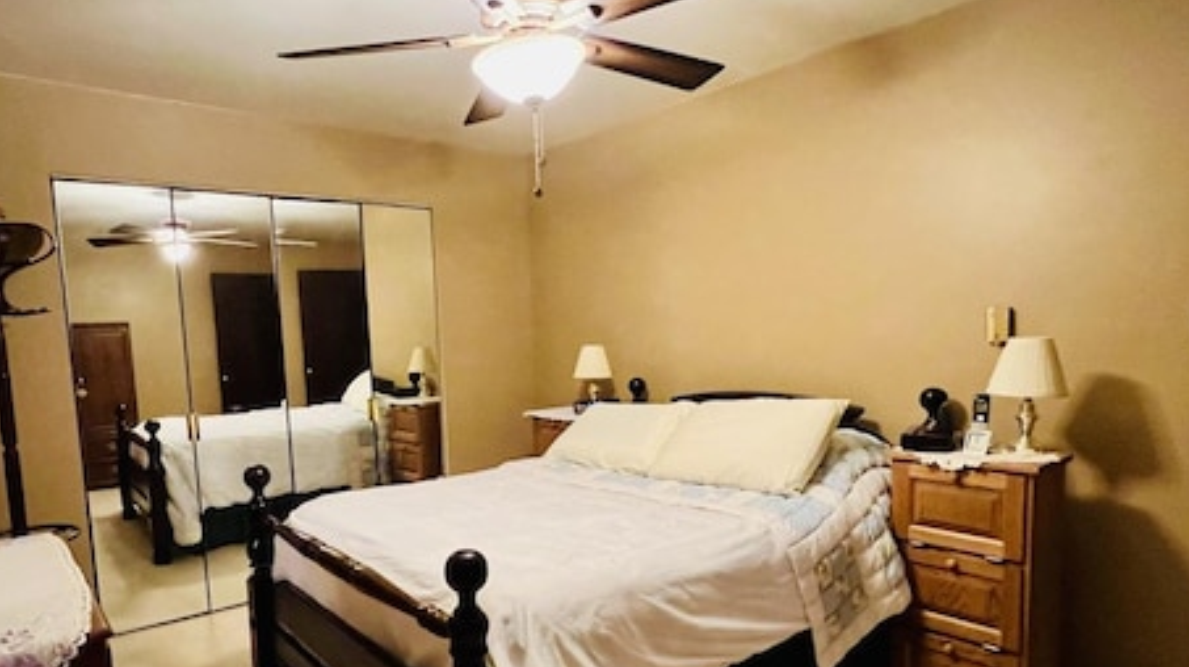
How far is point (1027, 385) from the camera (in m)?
2.293
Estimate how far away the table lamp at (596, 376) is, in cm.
405.5
